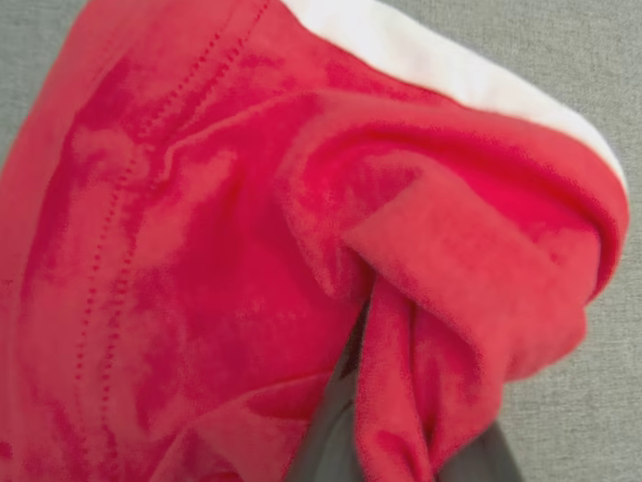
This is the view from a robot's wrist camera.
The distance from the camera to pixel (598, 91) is 7.0 in.
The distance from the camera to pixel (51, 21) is 6.3 in.
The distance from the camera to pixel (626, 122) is 6.9 in.
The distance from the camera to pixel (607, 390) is 5.8 in.
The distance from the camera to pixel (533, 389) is 5.7 in.
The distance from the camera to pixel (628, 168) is 6.7 in.
